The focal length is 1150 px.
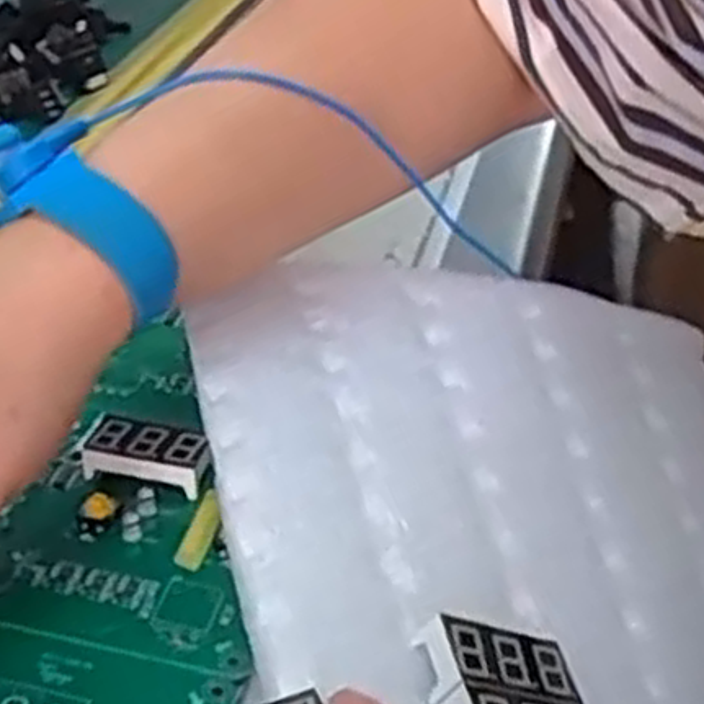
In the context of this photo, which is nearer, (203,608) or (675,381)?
(203,608)

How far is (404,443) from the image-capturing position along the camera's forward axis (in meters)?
0.33

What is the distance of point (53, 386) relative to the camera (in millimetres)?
285

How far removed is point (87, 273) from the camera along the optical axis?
0.29 meters

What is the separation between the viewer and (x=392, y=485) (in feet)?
1.03

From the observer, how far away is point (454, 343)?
377 millimetres

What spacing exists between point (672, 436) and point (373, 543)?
140mm

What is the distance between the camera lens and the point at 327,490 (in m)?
0.30

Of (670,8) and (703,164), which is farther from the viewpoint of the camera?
(703,164)

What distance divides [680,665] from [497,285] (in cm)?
14.1

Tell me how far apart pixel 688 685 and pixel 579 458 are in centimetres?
7.5

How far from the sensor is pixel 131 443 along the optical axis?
35.6 cm

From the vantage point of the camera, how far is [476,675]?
261 mm

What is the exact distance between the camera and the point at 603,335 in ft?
1.36

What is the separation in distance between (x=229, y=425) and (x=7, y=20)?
39.4cm

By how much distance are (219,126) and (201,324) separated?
0.195 ft

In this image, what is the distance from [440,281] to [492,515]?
3.99 inches

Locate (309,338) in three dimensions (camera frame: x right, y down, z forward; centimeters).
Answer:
(-1.4, -0.3, 35.6)

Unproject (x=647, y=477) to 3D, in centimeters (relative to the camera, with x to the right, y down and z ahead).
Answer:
(9.1, 4.0, 37.2)

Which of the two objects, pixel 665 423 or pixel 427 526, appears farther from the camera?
pixel 665 423

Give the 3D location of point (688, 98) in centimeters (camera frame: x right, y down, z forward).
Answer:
(9.9, -7.4, 37.1)
